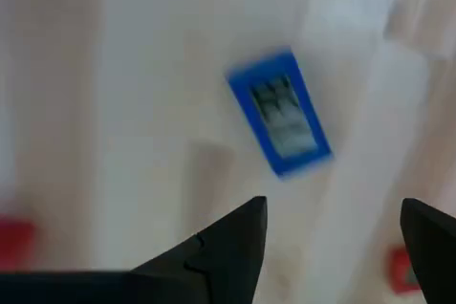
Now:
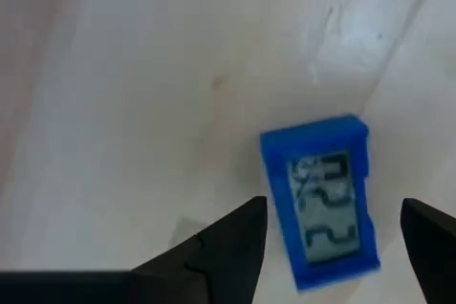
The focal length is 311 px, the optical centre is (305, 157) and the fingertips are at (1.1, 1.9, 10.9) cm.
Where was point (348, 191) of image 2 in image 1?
[296, 105]
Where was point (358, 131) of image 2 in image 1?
[290, 60]
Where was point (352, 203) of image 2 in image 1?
[302, 113]
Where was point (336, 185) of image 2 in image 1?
[286, 101]
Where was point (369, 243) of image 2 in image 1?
[323, 143]
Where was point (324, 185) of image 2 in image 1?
[278, 101]
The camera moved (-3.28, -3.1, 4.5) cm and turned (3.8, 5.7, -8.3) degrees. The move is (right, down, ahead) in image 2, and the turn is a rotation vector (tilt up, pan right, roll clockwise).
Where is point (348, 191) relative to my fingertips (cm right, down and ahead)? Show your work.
Same point in image 1: (296, 105)
Lens distortion: small
With the camera's turn undone = (296, 105) rotated by (-3.8, -5.7, 8.3) degrees = (271, 123)
Disparity in x = 271 - 348 = -77 px
Pixels from centre = 271 - 305 = -34 px
Depth = (focal length * move right - pixels from centre * move ahead) / disparity = (311 * (-3.28) - (-34) * 4.5) / (-77) = (-1020.08 - (-153)) / (-77) = -867.08 / (-77) = 11.3 cm
Right of the camera = (x - centre x) * depth / focal length = (348 - 305) * 11.3 / 311 = 1.6 cm
Down from the camera = (y - centre y) * depth / focal length = (191 - 157) * 11.3 / 311 = 1.2 cm
Offset = (right, down, depth) - fingertips = (1.6, 1.2, 11.3) - (1.1, 1.9, 10.9) = (0.5, -0.7, 0.4) cm
Between the fingers? maybe
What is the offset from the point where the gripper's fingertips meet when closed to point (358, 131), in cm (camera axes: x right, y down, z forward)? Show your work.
Same point in image 1: (290, 60)
Lens distortion: small
With the camera's turn undone = (290, 60) rotated by (-3.8, -5.7, 8.3) degrees = (272, 78)
Disparity in x = 272 - 358 = -86 px
Pixels from centre = 272 - 305 = -33 px
Depth = (focal length * move right - pixels from centre * move ahead) / disparity = (311 * (-3.28) - (-33) * 4.5) / (-86) = (-1020.08 - (-148.5)) / (-86) = -871.58 / (-86) = 10.1 cm
Right of the camera = (x - centre x) * depth / focal length = (358 - 305) * 10.1 / 311 = 1.7 cm
Down from the camera = (y - centre y) * depth / focal length = (131 - 157) * 10.1 / 311 = -0.8 cm
Offset = (right, down, depth) - fingertips = (1.7, -0.8, 10.1) - (1.1, 1.9, 10.9) = (0.6, -2.7, -0.8) cm
Between the fingers? no
